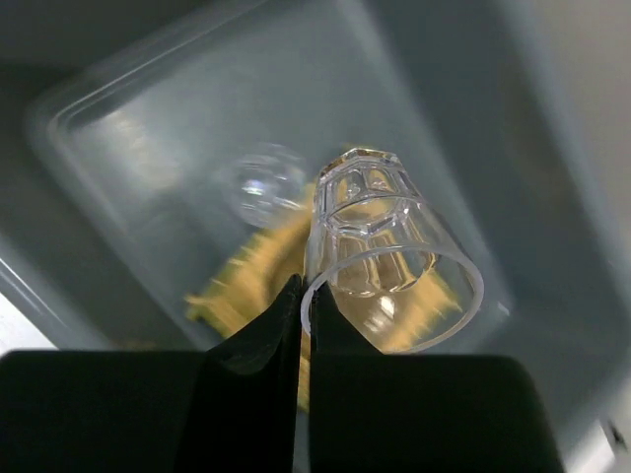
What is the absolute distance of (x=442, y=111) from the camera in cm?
38.2

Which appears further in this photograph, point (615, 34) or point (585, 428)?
point (585, 428)

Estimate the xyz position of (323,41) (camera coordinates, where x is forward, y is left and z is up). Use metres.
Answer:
(0.360, 0.000, 0.179)

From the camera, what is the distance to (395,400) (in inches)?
1.24

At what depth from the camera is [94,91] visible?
30.0 cm

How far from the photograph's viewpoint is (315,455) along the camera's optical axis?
0.095 ft

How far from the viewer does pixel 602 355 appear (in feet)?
1.23

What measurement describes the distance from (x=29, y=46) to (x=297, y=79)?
20.0 centimetres

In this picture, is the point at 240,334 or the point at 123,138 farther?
the point at 123,138

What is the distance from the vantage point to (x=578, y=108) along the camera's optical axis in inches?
11.36

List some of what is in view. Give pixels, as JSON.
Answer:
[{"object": "clear faceted cup", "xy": [379, 236]}]

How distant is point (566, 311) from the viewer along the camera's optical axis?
408 mm

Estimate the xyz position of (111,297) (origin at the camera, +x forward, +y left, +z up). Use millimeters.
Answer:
(243, 134, -40)

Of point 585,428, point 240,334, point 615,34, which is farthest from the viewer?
point 585,428

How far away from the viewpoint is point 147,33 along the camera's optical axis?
29.7cm

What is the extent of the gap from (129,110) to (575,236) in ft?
1.31

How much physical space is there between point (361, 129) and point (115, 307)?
0.27 meters

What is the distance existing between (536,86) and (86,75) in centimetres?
34.5
